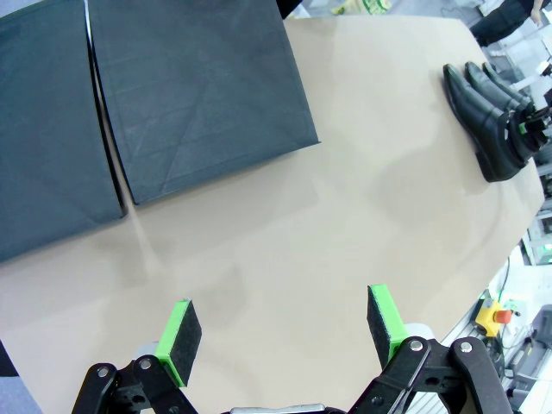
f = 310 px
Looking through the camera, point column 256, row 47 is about 12.4 inches away.
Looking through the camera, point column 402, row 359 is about 3.3 inches away.
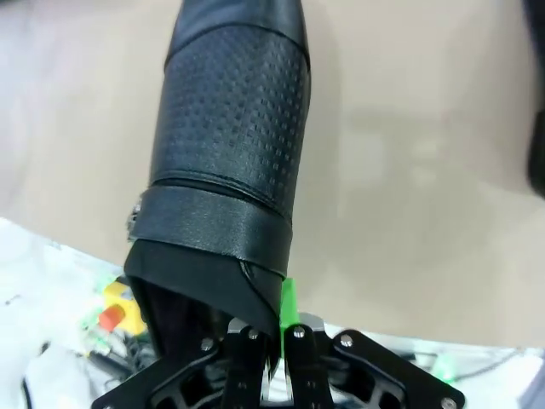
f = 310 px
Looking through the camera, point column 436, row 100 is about 8.8 inches away.
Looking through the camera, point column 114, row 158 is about 12.2 inches away.
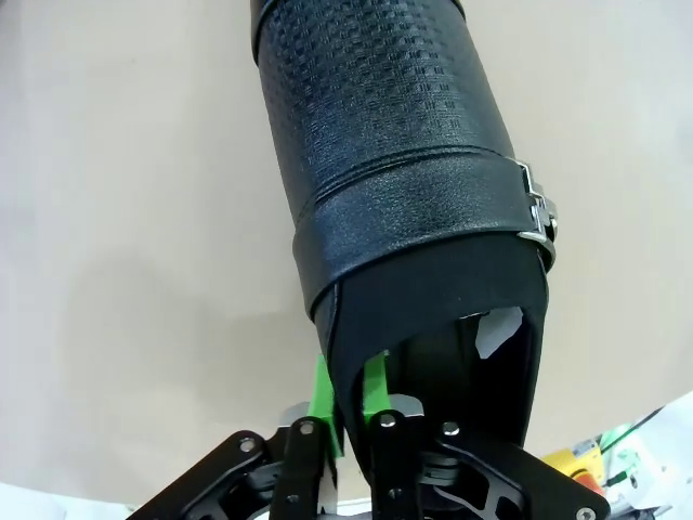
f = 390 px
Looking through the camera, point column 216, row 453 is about 3.8 inches away.
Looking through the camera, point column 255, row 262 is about 7.2 inches away.
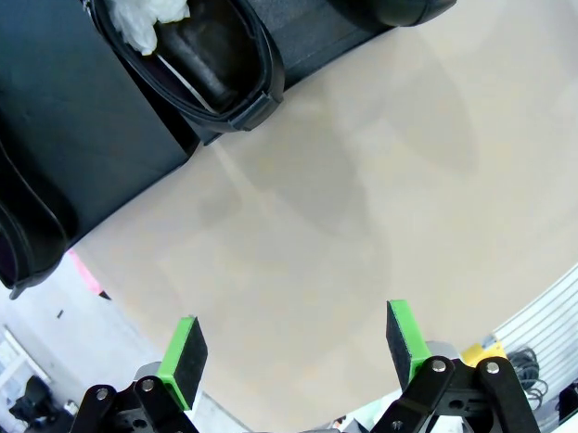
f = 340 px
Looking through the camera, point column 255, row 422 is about 16.8 inches away.
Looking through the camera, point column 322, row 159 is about 12.5 inches away.
